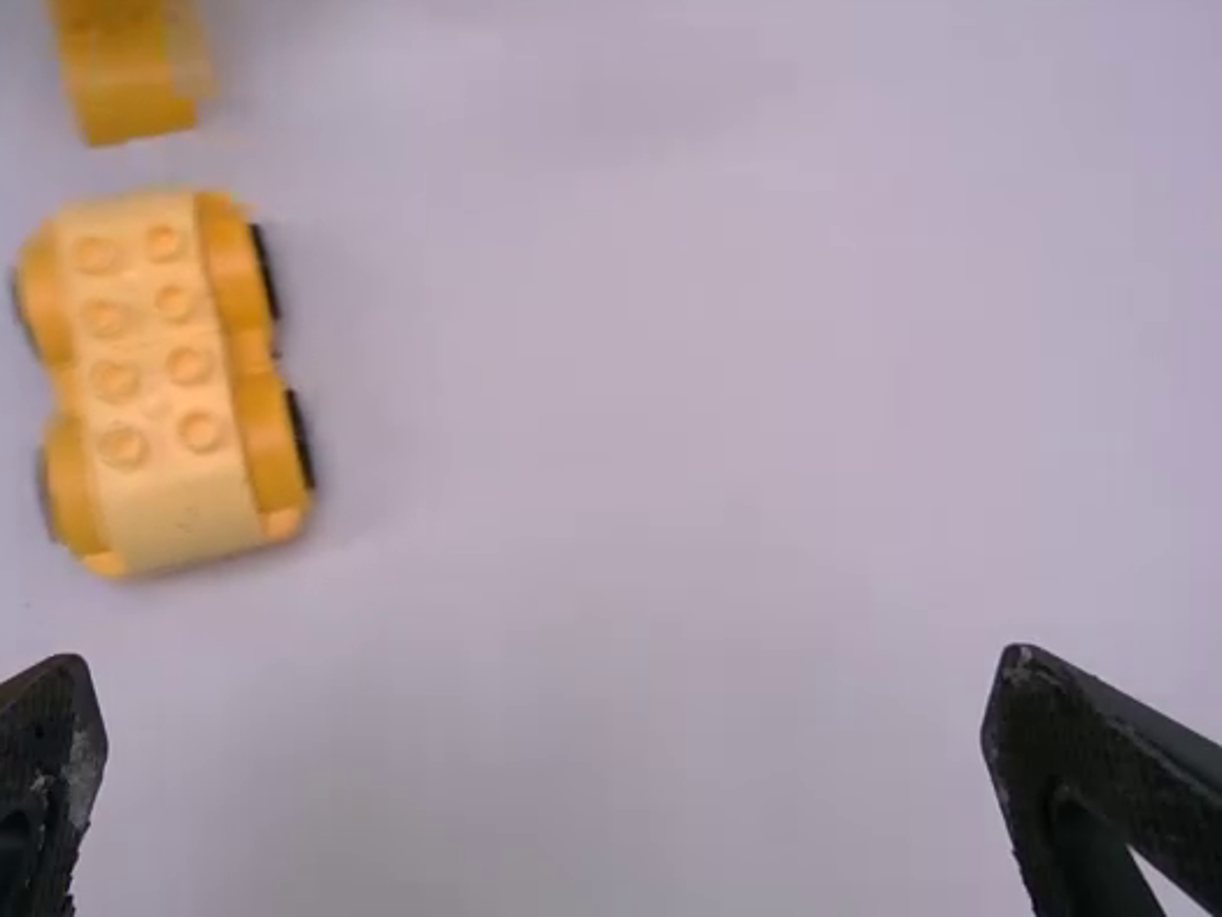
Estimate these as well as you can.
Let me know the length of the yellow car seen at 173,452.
8.9 centimeters.
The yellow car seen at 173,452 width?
5.2 centimeters.
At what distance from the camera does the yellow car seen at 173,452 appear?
20.2 centimeters.
